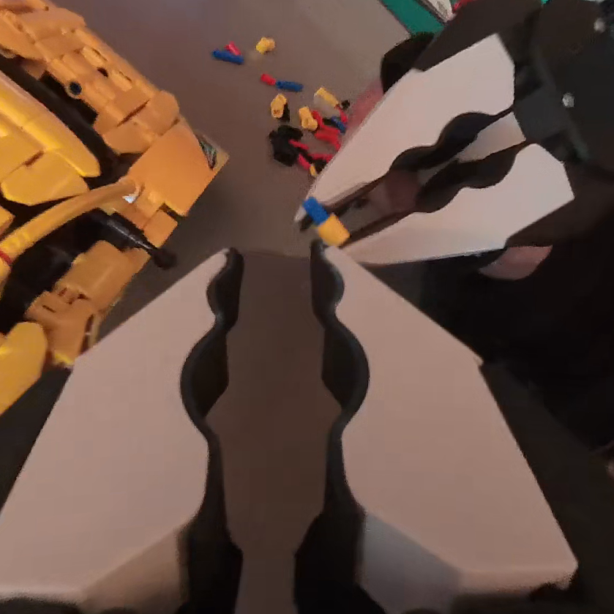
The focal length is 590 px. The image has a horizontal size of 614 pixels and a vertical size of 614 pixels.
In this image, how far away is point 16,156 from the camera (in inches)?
5.74

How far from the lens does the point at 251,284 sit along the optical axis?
0.931ft

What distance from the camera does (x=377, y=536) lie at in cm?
7.0

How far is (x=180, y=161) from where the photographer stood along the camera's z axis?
21.8 centimetres

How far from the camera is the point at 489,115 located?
204 mm

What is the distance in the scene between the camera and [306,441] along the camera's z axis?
253mm

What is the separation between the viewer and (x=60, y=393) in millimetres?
88

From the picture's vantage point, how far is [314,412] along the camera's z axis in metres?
0.27
